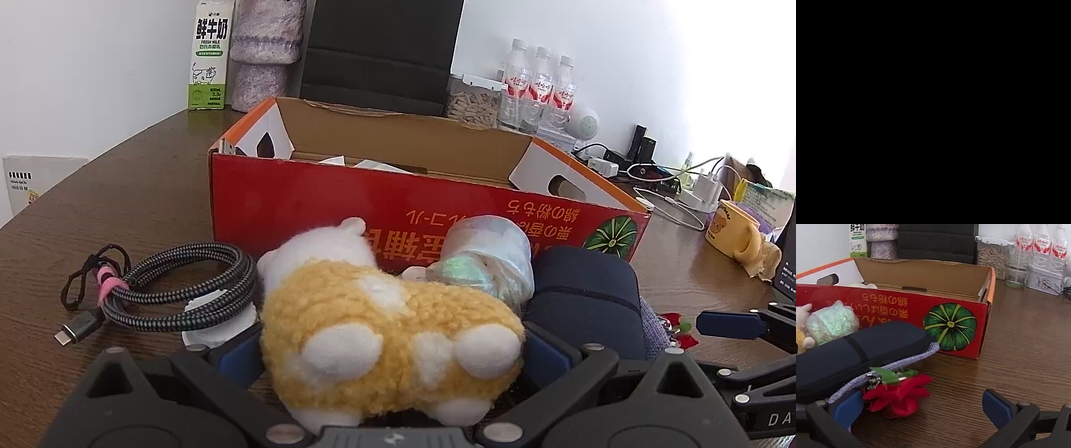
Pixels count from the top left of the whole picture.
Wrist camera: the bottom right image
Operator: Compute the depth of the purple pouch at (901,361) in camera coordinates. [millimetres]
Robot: 171 mm
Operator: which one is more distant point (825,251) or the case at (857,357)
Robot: Point (825,251)
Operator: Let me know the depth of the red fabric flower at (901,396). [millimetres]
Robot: 141 mm
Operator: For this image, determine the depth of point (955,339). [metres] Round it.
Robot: 0.24 m
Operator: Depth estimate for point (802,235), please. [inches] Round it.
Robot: 35 in
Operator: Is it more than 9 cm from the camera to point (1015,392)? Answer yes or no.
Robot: Yes
